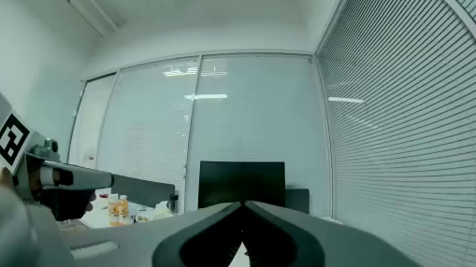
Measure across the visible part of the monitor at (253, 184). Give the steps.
True size: about 58.9 cm
Endpoints: (199, 184), (284, 184)
Size in pixels = 284 - 199 = 85 px
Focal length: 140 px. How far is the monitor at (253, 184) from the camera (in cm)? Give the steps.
Distance = focal length * true size / size in pixels = 140 * 58.9 / 85 = 97.0 cm
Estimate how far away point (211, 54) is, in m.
1.337
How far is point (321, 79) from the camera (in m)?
1.193
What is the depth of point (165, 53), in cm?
138.2
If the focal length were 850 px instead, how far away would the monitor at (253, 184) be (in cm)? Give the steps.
Distance = focal length * true size / size in pixels = 850 * 58.9 / 85 = 589.0 cm
